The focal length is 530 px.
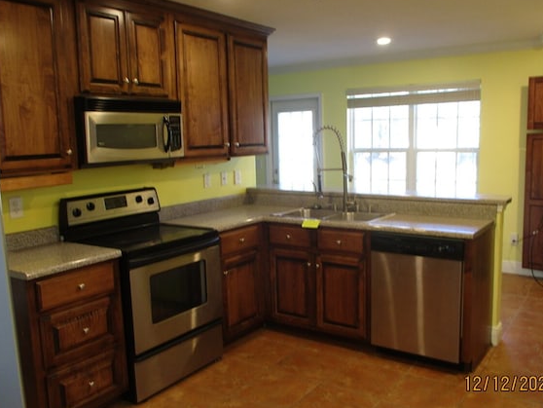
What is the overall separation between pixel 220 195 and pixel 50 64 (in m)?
1.82

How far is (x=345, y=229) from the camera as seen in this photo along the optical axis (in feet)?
11.2

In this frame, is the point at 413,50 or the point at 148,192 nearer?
the point at 148,192

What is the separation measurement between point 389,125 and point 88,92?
3815 millimetres

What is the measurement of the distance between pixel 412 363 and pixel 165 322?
1556 mm

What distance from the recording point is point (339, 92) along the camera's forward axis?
6.17 metres

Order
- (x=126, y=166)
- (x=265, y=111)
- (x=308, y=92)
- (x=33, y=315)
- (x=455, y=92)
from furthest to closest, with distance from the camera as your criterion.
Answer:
(x=308, y=92) → (x=455, y=92) → (x=265, y=111) → (x=126, y=166) → (x=33, y=315)

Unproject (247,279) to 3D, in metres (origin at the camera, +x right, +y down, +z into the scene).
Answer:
(-0.17, 0.53, 3.69)

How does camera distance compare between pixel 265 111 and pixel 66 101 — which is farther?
pixel 265 111

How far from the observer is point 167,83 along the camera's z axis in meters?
3.38

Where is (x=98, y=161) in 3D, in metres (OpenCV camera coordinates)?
(-0.94, -0.23, 2.92)

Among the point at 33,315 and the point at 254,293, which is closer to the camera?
the point at 33,315

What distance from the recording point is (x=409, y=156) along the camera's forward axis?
5.85 meters

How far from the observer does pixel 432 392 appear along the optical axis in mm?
2922

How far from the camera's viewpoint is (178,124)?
132 inches

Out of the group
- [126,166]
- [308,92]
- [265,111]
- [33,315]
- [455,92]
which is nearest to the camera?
[33,315]

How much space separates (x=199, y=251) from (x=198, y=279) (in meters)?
0.18

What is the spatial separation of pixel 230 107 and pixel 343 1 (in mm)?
1085

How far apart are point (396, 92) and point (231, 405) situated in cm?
403

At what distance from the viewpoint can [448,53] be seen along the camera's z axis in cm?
533

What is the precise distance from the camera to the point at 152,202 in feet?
11.7

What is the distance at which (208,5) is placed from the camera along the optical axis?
343cm

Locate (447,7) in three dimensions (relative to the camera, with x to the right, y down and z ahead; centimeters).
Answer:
(120, -134, 360)
